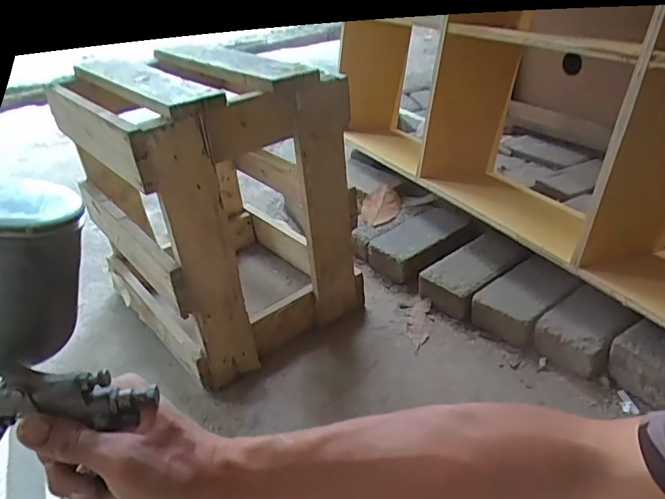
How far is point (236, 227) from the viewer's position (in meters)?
1.15

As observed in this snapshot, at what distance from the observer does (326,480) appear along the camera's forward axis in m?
0.36

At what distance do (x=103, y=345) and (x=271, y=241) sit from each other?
1.273ft

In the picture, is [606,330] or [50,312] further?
[606,330]

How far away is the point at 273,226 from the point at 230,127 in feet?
1.35

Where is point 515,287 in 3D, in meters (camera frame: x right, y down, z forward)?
(0.301, 0.063, 0.852)

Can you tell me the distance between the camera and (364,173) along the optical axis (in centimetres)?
125.9

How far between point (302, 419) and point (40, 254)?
49.4cm

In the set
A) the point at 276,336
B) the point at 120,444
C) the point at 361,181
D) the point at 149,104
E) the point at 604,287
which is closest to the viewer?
the point at 120,444

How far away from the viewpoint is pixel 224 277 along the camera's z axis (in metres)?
0.72

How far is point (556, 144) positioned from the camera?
4.165 ft

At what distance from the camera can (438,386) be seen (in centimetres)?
78.0

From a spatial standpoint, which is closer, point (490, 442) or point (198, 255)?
point (490, 442)

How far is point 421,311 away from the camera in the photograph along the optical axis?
91.2cm

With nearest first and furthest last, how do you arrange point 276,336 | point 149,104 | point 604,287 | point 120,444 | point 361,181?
point 120,444 < point 149,104 < point 604,287 < point 276,336 < point 361,181

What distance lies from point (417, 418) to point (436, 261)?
0.61 m

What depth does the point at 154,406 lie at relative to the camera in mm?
347

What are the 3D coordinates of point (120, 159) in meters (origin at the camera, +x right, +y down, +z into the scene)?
(-0.261, -0.111, 0.637)

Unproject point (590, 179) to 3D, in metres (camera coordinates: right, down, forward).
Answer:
(0.558, -0.152, 1.121)

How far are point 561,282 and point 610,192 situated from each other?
0.19 meters

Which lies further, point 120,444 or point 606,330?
point 606,330

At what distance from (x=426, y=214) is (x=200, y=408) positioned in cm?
60.0

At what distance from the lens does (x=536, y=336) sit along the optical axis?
0.79 metres
